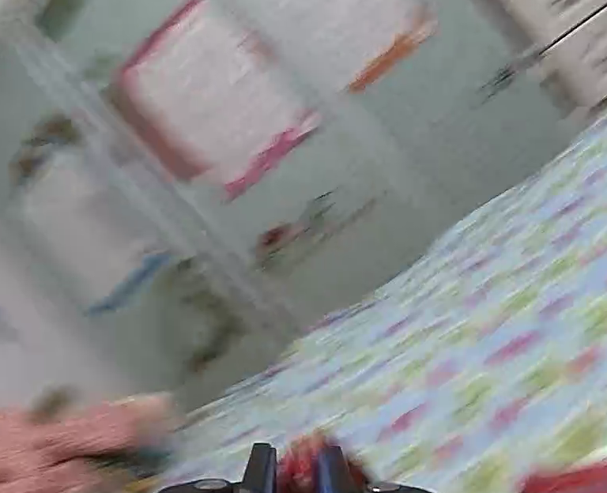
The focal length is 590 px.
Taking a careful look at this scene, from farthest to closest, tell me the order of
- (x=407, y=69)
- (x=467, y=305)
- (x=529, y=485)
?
(x=407, y=69) > (x=467, y=305) > (x=529, y=485)

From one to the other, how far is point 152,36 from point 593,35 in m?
1.415

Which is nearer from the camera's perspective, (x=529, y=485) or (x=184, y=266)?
(x=529, y=485)

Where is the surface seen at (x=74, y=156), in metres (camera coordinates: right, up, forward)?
(-0.844, 0.353, 2.051)

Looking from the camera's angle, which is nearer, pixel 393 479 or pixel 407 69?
pixel 393 479

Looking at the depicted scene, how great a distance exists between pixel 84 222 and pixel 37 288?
0.365m

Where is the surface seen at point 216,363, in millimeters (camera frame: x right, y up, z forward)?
(-338, -445, 2212)

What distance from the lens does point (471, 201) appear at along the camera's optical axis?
185.6cm

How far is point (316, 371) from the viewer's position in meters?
0.994

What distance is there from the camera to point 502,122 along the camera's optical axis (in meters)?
1.764

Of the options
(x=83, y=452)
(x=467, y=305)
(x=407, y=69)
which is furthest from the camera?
(x=407, y=69)

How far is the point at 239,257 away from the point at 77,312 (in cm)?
76.1

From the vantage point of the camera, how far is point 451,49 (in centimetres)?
172.5

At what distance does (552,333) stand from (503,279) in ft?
0.651

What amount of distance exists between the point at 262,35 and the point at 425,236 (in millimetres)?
849

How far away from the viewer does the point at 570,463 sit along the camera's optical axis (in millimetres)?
402

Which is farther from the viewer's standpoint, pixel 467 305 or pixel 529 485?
pixel 467 305

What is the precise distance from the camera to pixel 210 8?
5.933ft

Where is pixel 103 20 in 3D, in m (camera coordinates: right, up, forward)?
(-0.690, 0.811, 1.874)

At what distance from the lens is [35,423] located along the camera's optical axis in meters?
1.154

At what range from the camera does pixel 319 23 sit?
1.769 metres

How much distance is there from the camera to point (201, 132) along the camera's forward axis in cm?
194.1

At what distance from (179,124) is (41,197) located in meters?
0.661
